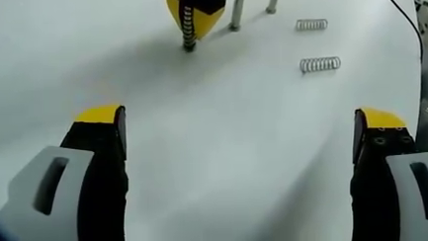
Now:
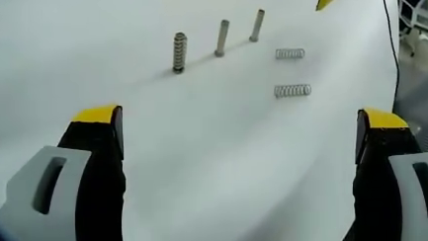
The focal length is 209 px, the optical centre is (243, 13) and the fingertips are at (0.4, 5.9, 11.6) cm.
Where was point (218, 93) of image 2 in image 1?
[237, 71]
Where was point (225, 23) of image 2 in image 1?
out of view
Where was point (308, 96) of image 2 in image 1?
[336, 70]
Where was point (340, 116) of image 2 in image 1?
[371, 89]
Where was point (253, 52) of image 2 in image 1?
[271, 25]
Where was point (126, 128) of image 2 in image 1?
[130, 125]
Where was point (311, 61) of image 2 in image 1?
[336, 33]
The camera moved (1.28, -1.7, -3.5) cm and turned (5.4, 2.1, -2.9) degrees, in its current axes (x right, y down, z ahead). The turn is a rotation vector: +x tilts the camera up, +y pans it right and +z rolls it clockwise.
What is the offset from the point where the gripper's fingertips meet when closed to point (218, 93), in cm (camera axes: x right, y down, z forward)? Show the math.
Same point in image 1: (237, 71)
Lens distortion: small
With the camera's turn undone = (237, 71) rotated by (-5.4, -2.1, 2.9) degrees = (225, 92)
Disparity in x = 225 - 218 = 7 px, too small to triangulate
Depth ≈ 24.5 cm
Right of the camera ≈ -3.0 cm
Down from the camera ≈ 9.9 cm
From the fingertips = (right, down, depth) - fingertips = (-3.0, 9.9, 24.5) - (0.4, 5.9, 11.6) = (-3.4, 4.0, 12.9) cm
If I closed now, would that point be between the fingertips? no
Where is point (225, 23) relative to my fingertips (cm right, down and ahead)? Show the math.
Same point in image 1: out of view, so can't triangulate
Depth ≈ 28.3 cm
Right of the camera = (x - centre x) · depth / focal length = (225 - 243) · 28.3 / 209 = -2.4 cm
Down from the camera = (y - centre y) · depth / focal length = (23 - 13) · 28.3 / 209 = 1.4 cm
From the fingertips = (right, down, depth) - fingertips = (-2.4, 1.4, 28.3) - (0.4, 5.9, 11.6) = (-2.8, -4.5, 16.7) cm
If I closed now, would that point be between the fingertips? no
